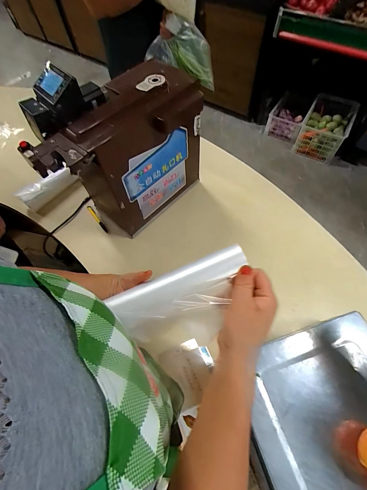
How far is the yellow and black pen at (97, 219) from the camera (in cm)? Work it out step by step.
Edges: (87, 205), (107, 233)
Actual size across the line of sight: about 11.7 cm
Size in pixels = sqrt((107 - 87)^2 + (233 - 205)^2) = 34 px
Focal length: about 240 px
Distance = focal length * actual size / size in pixels = 240 * 11.7 / 34 = 82.6 cm
